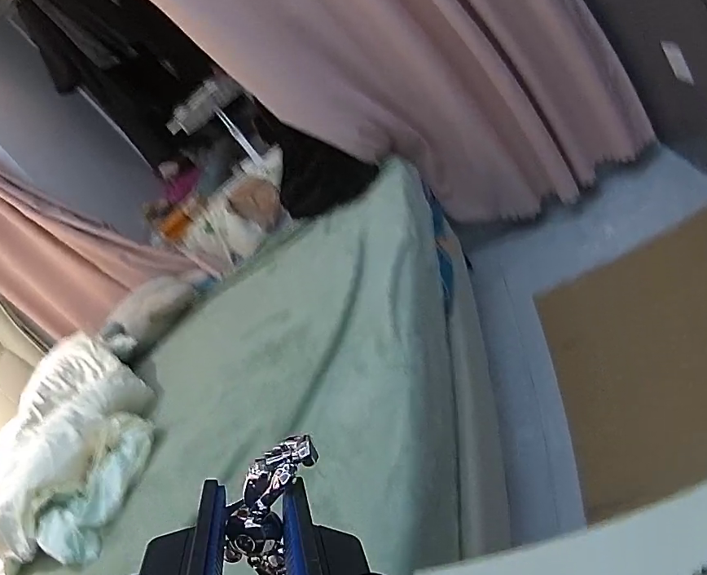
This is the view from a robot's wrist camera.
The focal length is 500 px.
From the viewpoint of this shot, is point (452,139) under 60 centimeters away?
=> Nope
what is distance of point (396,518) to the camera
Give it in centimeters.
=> 45.2 centimeters
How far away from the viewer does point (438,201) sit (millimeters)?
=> 1692 millimeters
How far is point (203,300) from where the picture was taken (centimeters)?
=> 169.4 centimeters
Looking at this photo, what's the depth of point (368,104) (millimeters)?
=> 1459 millimeters
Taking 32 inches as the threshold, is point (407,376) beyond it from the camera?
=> Nope
